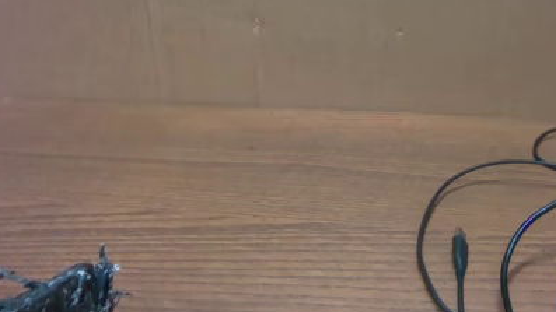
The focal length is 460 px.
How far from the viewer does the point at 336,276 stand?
1.164ft

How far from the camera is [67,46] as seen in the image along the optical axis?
2.244 ft

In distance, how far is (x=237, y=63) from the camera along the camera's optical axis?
2.086 feet

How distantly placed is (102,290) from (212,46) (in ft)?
1.852

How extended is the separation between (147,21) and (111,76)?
4.19 inches

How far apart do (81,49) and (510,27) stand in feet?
1.933

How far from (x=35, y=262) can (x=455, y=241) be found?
341mm

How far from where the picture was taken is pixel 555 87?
548mm

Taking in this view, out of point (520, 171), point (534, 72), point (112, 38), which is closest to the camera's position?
point (520, 171)

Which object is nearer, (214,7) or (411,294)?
(411,294)

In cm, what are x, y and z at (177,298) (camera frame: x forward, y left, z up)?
(35.0, 7.1, -10.3)

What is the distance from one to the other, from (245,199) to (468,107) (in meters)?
0.336

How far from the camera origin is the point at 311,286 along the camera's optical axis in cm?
34.9

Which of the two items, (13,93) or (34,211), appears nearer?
(34,211)

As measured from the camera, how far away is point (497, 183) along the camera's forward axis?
1.461ft

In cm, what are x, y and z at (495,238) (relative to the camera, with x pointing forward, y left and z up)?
(37.4, -18.6, -7.2)

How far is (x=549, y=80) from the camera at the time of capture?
0.545 meters

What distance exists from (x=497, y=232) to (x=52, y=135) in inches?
21.11

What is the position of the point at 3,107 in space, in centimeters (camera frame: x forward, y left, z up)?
(70.6, 39.2, 7.3)

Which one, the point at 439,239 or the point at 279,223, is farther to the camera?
the point at 279,223

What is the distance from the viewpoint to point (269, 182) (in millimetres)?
480

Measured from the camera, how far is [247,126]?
60.1 cm

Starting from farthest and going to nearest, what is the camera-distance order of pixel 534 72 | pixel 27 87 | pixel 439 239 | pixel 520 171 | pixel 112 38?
pixel 27 87 → pixel 112 38 → pixel 534 72 → pixel 520 171 → pixel 439 239
